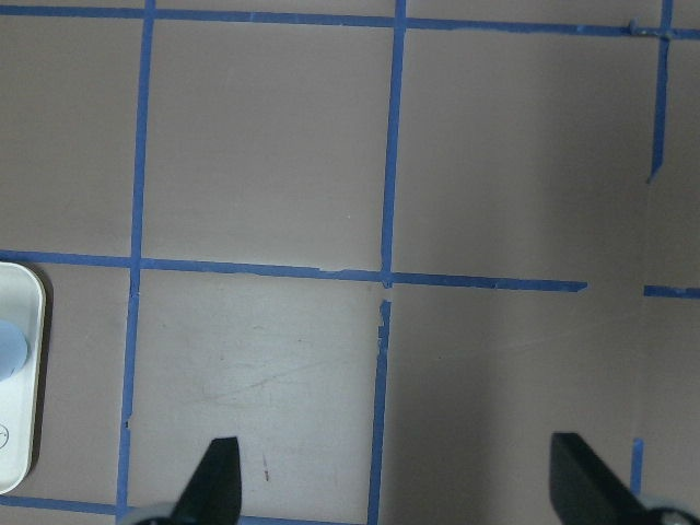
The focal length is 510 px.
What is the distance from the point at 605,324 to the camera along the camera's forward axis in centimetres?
47.1

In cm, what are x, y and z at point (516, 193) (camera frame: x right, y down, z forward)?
(15.2, -6.4, 47.4)

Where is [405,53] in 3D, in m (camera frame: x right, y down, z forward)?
(0.048, -0.197, 0.477)

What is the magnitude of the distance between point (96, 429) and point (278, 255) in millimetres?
245

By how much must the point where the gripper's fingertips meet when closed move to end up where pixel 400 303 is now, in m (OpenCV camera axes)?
(0.032, -0.019, 0.318)

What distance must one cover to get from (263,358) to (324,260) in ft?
0.36

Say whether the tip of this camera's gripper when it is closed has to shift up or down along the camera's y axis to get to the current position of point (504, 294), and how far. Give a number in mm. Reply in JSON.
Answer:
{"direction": "up", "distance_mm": 28}

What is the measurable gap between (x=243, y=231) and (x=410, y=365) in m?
0.20

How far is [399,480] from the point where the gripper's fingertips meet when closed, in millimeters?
353

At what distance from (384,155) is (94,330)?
326 millimetres

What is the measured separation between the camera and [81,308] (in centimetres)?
49.0

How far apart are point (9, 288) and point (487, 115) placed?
1.599ft

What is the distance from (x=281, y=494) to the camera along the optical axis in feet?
1.58

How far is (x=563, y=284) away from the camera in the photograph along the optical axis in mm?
472

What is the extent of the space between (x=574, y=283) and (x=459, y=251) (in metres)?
0.11

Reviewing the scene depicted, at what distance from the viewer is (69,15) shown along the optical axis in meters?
0.49

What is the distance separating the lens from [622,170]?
0.47 metres

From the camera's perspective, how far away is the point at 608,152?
0.47 m

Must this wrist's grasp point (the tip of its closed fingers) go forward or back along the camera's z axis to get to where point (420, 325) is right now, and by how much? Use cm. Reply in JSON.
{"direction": "forward", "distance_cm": 31.7}

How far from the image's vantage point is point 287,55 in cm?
48.2

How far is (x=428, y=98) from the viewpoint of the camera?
0.48 meters

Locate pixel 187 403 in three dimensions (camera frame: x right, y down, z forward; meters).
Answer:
(-0.161, 0.136, 0.486)
